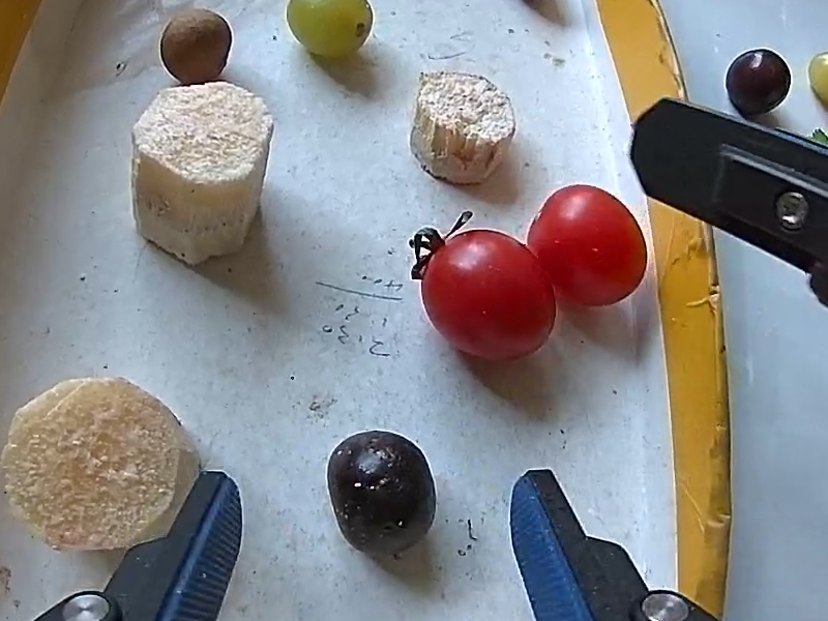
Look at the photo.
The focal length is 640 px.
Would rotating the camera to the right push the tray at pixel (702, 367) further from the centre of view? no
If I flick the tray at pixel (702, 367) sideways toward whichever left-or-right border of the image is farthest, does it go right or left? left
